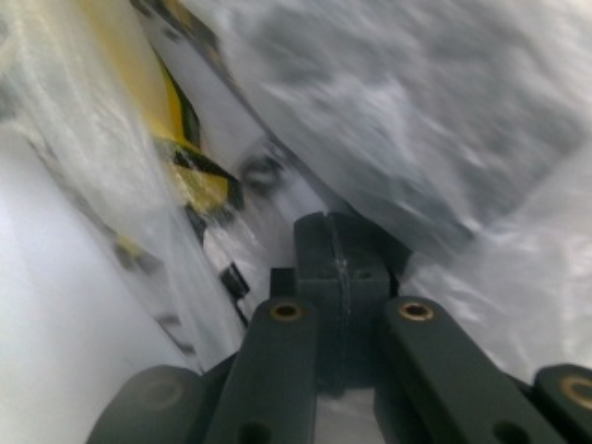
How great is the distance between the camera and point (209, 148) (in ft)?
0.385

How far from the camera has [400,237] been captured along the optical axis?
10.7 centimetres

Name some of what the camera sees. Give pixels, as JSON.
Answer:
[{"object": "film", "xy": [498, 139]}]

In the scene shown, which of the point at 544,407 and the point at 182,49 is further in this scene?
the point at 182,49

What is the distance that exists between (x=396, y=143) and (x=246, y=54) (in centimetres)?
4.5

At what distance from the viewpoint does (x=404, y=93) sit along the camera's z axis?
105 mm

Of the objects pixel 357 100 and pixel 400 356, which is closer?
pixel 400 356

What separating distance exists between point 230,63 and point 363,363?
82 mm

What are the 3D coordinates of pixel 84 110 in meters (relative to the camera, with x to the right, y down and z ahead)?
(-0.053, -0.028, 0.100)

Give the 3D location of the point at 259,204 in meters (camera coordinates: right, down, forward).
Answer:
(-0.011, -0.005, 0.118)

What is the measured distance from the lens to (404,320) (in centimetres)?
6.8

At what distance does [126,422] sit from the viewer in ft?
0.161

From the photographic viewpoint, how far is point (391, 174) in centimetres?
10.1

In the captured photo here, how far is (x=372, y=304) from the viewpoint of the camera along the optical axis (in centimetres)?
8.1

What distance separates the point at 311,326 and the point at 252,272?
0.048 meters

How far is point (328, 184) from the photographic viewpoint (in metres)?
0.115
